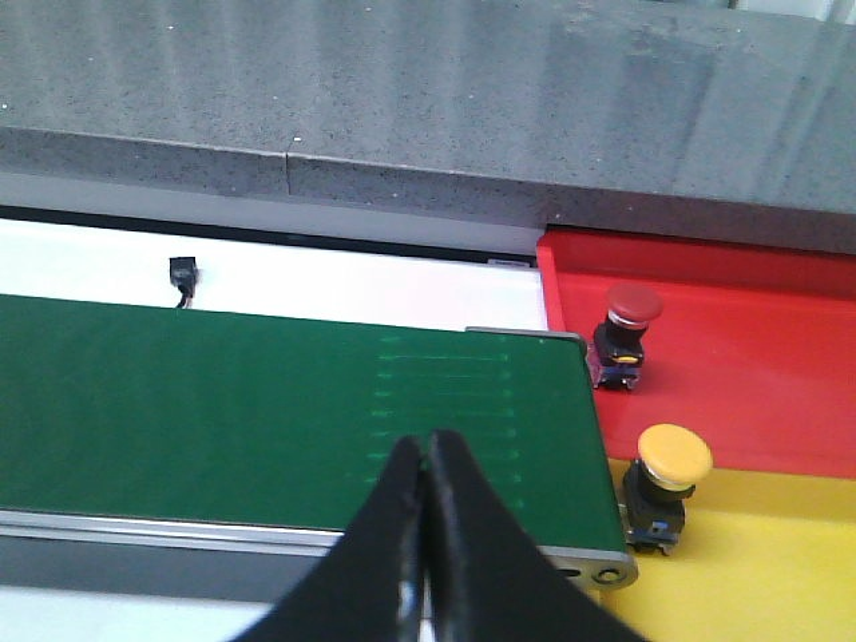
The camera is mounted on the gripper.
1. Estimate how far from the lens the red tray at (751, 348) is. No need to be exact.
53 cm.
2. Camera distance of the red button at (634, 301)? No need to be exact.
45 cm.
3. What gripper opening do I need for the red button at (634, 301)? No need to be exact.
4 cm.
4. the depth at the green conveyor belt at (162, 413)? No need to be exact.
35 cm.
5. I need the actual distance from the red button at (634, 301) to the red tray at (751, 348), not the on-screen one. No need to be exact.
15 cm.
